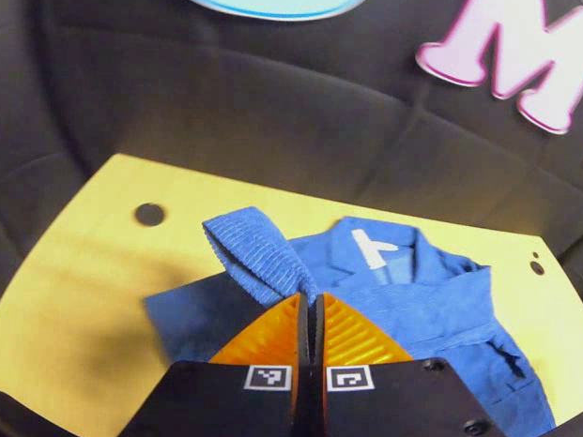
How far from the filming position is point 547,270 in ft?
1.694

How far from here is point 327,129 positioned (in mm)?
465

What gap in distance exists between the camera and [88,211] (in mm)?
441

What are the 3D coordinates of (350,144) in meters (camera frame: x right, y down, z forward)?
(0.100, -0.141, 0.487)

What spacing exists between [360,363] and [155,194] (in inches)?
20.24

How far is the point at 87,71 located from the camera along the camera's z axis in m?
0.377

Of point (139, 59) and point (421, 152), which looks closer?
point (139, 59)

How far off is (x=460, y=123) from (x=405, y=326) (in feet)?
1.262

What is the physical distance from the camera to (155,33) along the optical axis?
32.9 cm

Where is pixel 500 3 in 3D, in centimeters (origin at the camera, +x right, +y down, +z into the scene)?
(31.2, -35.3, 24.7)

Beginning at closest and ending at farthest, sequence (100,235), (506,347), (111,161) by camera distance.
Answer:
(506,347) < (100,235) < (111,161)

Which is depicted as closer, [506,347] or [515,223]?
[506,347]

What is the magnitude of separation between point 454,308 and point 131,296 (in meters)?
0.461

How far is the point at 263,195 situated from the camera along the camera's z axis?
0.572 meters

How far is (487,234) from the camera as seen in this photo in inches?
22.96

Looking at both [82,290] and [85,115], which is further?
[85,115]

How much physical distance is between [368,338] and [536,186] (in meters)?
0.676

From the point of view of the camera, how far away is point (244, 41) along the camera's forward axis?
346 mm

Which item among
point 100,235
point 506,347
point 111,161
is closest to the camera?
point 506,347

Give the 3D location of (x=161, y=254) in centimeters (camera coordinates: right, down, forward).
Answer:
(-19.7, 6.6, 42.4)

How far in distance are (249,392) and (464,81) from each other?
1.650 feet

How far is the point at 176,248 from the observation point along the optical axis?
44.1cm

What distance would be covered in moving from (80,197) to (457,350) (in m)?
0.678
